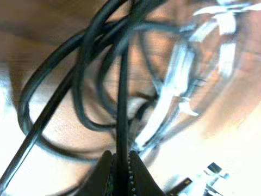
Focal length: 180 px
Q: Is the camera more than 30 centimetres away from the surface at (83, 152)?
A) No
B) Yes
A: A)
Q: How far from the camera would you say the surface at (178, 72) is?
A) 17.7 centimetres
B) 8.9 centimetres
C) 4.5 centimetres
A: A)
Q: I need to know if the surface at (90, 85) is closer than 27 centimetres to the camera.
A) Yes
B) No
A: A)
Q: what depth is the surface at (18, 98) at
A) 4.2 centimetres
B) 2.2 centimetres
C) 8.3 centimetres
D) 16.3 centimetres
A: C)
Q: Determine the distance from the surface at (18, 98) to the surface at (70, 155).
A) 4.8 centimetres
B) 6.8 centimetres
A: B)
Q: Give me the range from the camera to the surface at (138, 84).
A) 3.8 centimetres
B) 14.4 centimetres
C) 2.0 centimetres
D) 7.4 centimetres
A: B)
